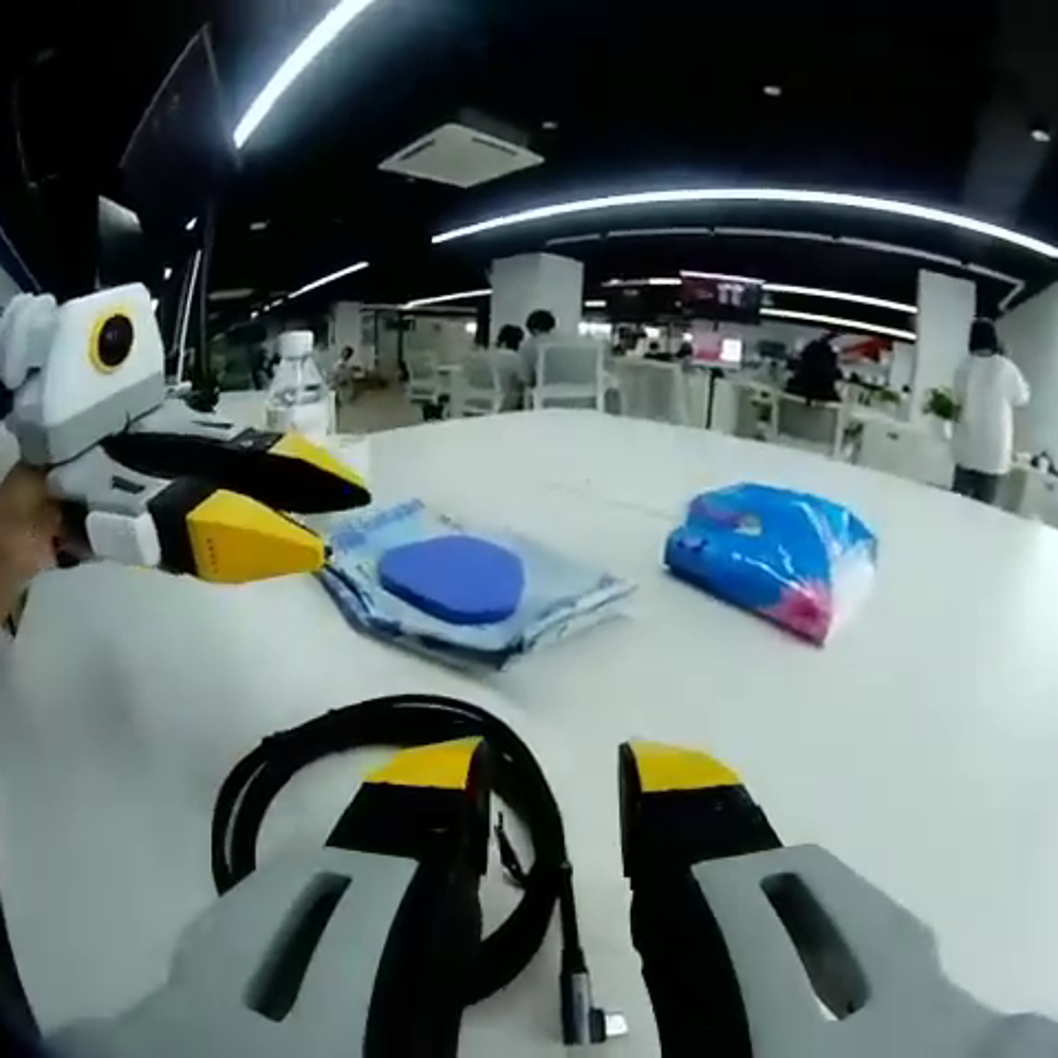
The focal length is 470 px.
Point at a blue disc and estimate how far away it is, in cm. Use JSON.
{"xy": [461, 578], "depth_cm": 28.7}
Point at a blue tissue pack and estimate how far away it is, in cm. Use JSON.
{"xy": [790, 556], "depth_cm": 26.9}
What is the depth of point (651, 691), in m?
0.22
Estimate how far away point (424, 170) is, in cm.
279.7
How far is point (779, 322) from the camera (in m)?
4.28
